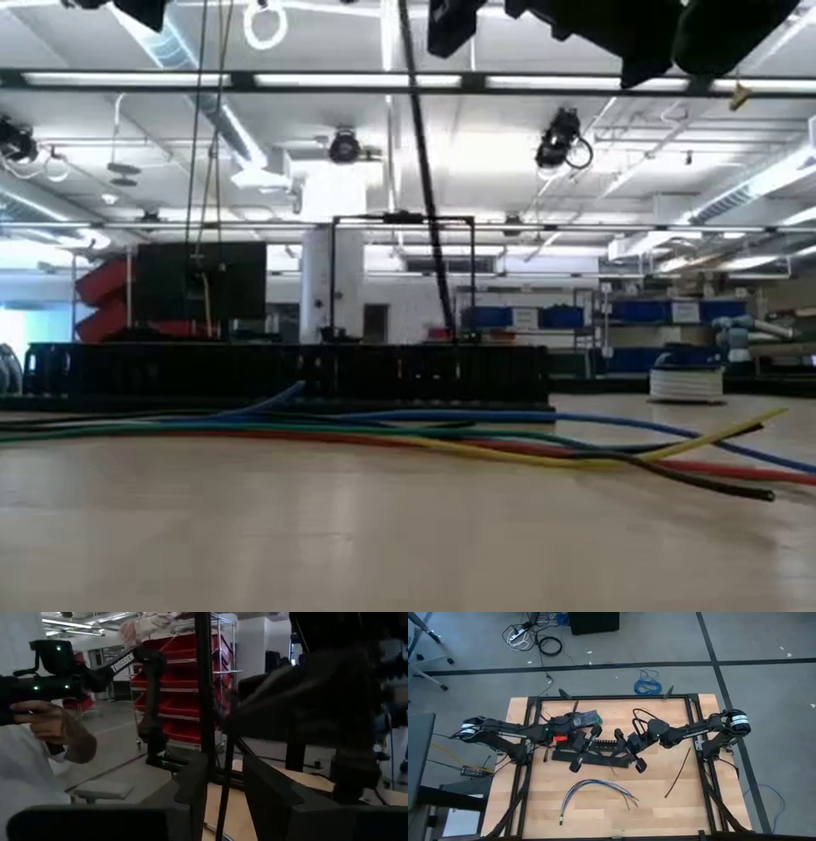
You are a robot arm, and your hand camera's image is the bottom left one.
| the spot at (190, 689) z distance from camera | 225.2 centimeters. |
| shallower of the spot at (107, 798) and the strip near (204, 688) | The strip near (204, 688). |
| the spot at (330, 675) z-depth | 11.2 centimeters. |
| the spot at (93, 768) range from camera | 242.4 centimeters. |
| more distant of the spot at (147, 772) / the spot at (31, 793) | The spot at (147, 772). |
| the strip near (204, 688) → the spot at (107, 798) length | 64.0 centimeters. |
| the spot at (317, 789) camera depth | 54.0 centimeters. |
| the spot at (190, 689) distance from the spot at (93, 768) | 149.6 centimeters. |
